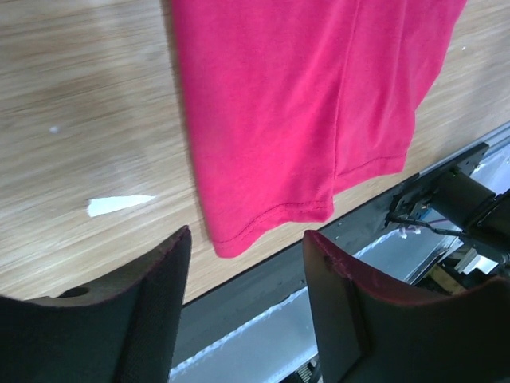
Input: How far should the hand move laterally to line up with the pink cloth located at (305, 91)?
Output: Right: 0.035 meters
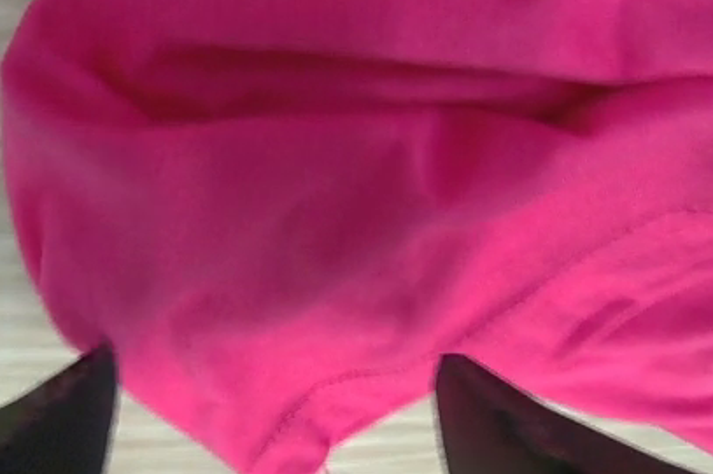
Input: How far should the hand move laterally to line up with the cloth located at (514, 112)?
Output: Right: 0.042 meters
